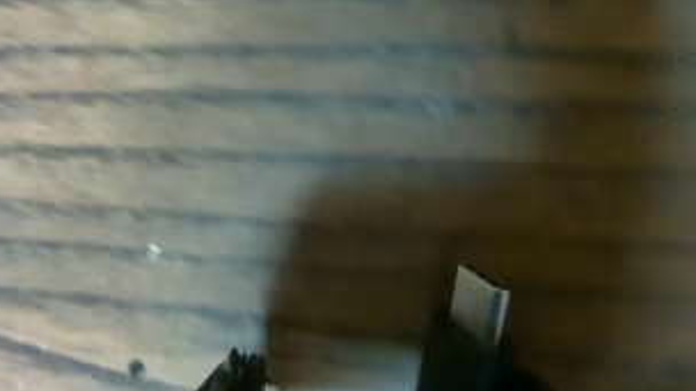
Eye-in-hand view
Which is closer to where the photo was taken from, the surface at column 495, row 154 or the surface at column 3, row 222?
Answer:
the surface at column 495, row 154
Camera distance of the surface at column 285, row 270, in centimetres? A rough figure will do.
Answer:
about 10cm
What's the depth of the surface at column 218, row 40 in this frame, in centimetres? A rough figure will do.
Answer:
about 10cm
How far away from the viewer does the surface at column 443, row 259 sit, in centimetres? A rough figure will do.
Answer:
about 10cm
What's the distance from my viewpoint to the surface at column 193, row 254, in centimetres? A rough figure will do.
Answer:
about 11cm
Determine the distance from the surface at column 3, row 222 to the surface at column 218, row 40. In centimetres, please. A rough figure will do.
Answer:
about 5cm
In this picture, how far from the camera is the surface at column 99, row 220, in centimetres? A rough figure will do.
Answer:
about 11cm
